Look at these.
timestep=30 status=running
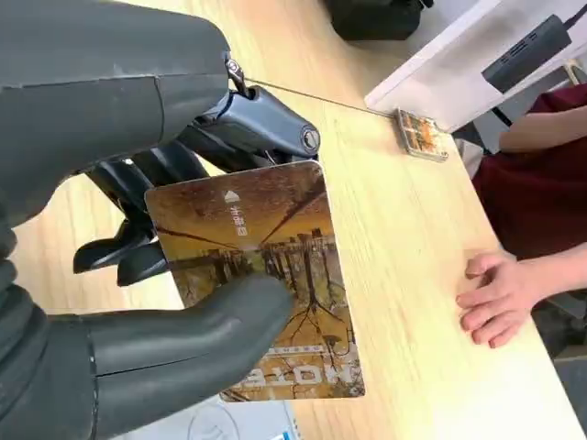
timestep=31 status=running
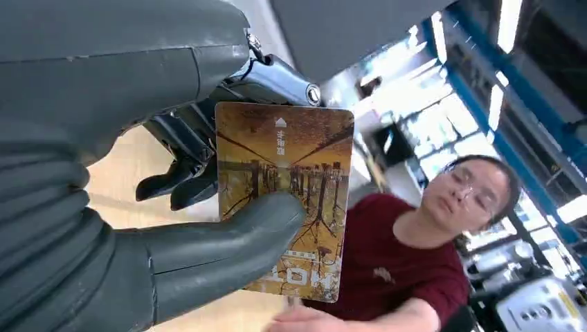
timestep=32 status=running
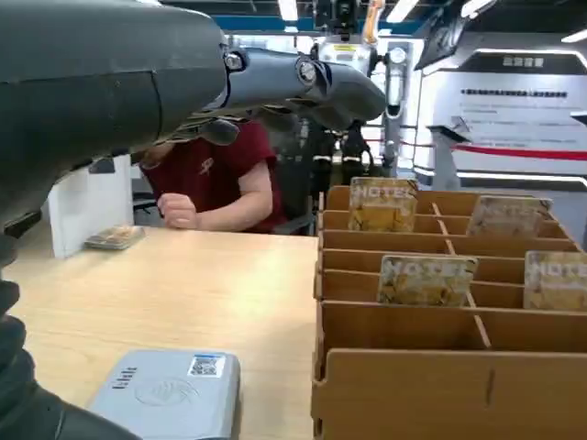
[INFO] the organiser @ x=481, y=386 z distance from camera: 8.9in.
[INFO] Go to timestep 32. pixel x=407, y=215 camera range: 12.7in.
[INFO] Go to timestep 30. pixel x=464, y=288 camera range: 17.3in.
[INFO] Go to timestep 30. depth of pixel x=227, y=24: 14.9in.
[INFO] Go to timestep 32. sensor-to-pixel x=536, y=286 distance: 10.3in.
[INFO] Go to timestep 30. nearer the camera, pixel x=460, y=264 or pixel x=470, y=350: Pixel x=470, y=350.
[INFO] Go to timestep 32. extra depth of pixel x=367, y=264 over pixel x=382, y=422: 2.5in.
